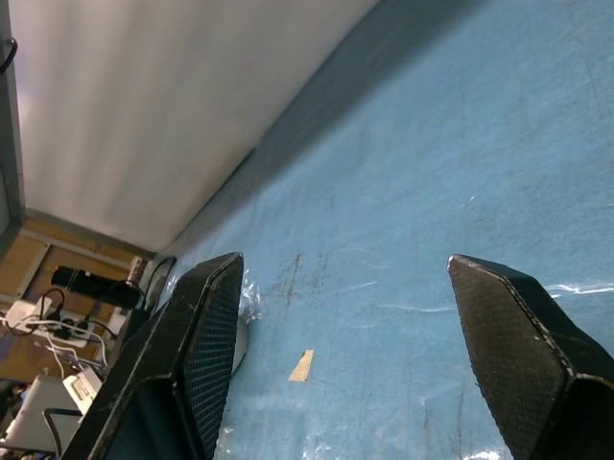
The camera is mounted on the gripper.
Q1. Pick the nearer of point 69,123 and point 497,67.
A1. point 497,67

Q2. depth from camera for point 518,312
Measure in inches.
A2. 2.8 in

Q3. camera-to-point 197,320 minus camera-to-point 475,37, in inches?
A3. -9.8 in

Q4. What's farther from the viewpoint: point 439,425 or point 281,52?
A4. point 281,52

